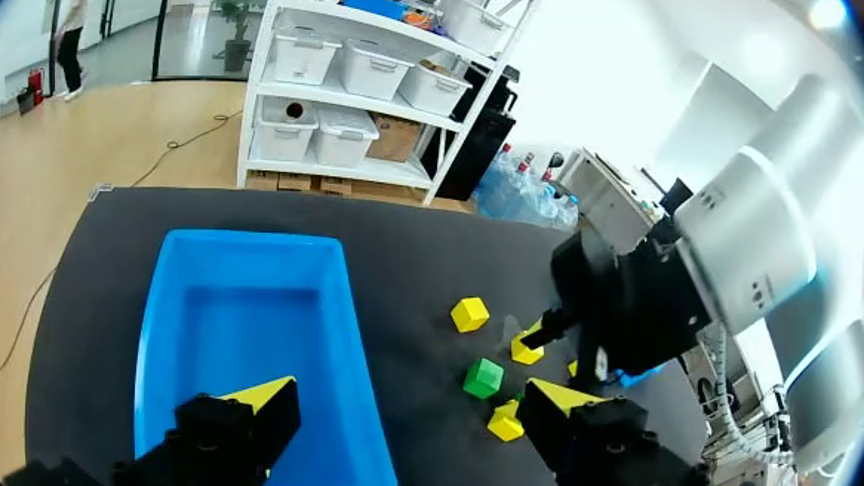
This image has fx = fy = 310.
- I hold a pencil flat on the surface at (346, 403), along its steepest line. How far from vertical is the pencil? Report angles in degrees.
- 5 deg
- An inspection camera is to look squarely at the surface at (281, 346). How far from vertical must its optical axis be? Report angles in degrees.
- 1 deg
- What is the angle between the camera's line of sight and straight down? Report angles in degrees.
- 53 deg
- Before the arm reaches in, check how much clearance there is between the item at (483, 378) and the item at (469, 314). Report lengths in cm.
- 5.3 centimetres
